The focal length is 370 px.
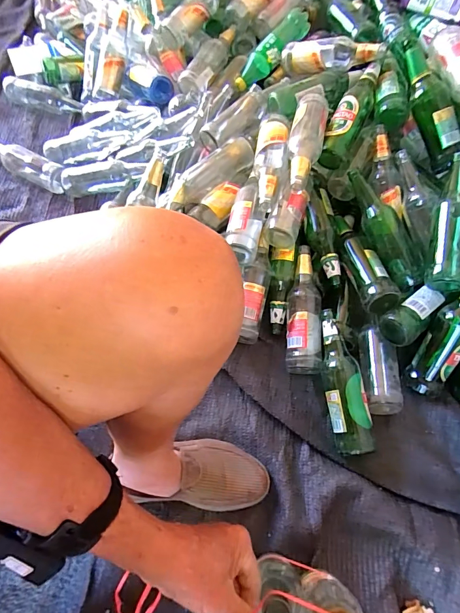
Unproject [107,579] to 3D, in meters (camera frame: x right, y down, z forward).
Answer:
(-0.177, 0.397, 0.532)

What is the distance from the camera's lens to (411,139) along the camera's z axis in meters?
0.829

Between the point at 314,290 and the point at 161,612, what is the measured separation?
0.581m

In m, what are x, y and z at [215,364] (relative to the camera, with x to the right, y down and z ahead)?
(-0.012, 0.048, 0.299)

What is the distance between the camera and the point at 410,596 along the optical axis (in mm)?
552

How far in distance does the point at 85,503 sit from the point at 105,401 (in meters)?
0.076

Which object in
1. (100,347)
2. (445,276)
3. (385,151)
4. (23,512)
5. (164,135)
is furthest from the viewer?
(164,135)

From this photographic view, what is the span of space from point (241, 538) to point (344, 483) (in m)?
0.303

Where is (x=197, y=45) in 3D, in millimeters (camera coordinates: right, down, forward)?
(-84, -684, 983)

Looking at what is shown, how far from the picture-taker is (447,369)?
64.1 centimetres

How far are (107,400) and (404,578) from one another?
1.914 feet

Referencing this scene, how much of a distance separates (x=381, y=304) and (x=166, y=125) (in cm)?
63.7

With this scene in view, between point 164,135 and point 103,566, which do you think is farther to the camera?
point 164,135

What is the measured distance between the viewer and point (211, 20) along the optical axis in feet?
3.117

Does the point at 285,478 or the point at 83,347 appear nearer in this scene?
the point at 83,347

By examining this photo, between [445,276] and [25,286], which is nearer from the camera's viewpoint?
[25,286]

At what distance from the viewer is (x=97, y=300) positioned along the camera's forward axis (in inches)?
8.65

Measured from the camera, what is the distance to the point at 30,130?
3.494ft

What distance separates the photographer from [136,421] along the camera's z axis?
13.53 inches

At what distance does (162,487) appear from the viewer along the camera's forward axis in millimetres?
532

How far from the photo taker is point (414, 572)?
554 mm

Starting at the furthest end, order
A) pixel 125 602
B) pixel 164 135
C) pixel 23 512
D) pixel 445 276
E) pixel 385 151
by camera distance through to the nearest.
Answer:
pixel 164 135 > pixel 385 151 > pixel 445 276 > pixel 125 602 > pixel 23 512

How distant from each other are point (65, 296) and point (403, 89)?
836 mm
